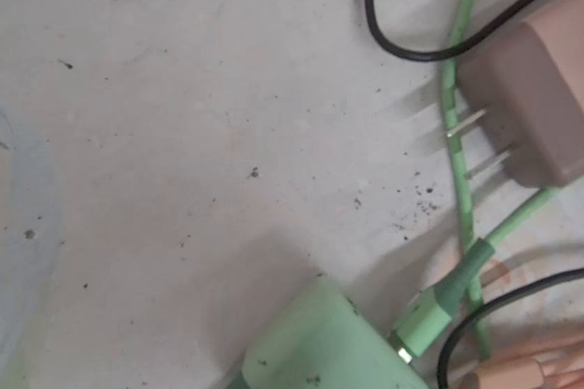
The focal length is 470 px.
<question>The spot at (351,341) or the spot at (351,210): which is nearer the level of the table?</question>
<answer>The spot at (351,210)</answer>
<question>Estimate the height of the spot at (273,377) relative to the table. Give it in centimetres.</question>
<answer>2.6 cm</answer>
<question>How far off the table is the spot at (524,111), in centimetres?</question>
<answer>2.5 cm</answer>
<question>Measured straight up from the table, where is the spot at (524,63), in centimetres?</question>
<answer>2.6 cm</answer>
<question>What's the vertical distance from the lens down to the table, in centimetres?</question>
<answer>14.7 cm</answer>
